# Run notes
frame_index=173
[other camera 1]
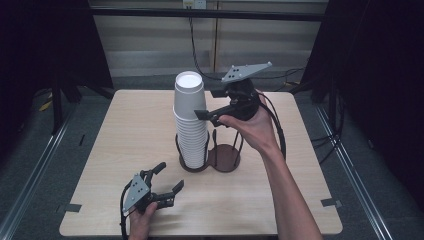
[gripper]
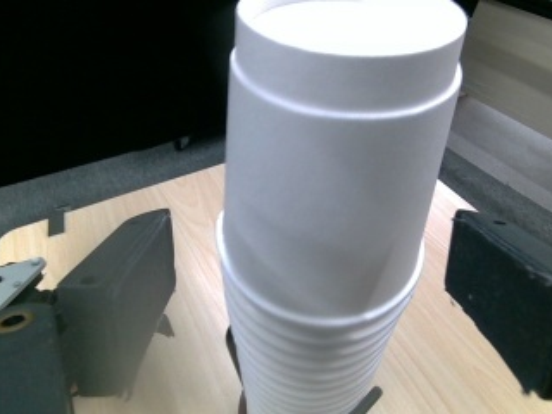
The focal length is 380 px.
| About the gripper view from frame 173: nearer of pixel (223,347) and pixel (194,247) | Pixel (223,347). |
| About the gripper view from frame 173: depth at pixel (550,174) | 1548 millimeters. |
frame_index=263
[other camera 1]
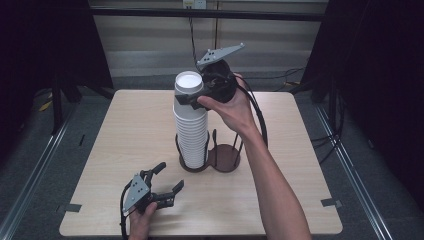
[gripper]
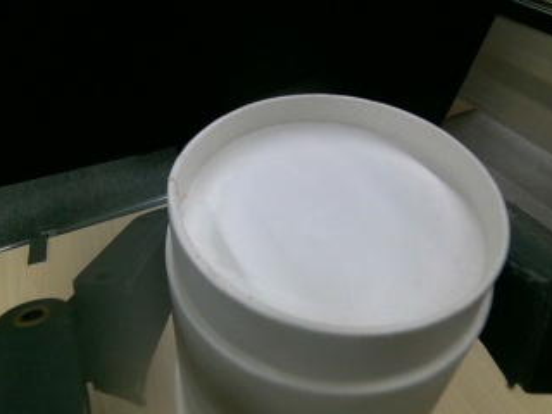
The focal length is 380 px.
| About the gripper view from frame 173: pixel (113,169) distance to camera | 1615 millimeters. |
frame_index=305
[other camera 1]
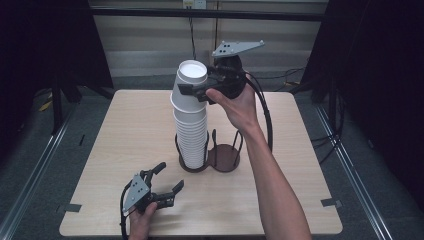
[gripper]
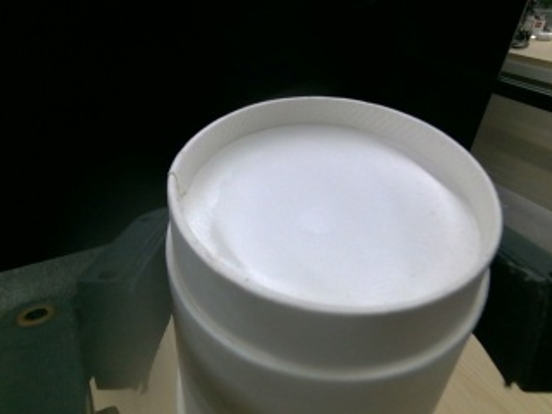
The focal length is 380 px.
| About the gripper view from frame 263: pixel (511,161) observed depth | 1667 millimeters. |
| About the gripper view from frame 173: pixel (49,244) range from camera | 480 millimeters. |
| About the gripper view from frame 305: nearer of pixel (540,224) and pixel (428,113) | Pixel (428,113). |
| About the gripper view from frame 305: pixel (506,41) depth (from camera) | 1010 millimeters. |
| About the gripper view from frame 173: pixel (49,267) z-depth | 454 millimeters. |
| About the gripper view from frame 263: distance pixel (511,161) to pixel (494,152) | 83 millimeters. |
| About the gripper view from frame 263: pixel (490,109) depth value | 1450 millimeters. |
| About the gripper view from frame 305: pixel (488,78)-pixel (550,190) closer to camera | Pixel (488,78). |
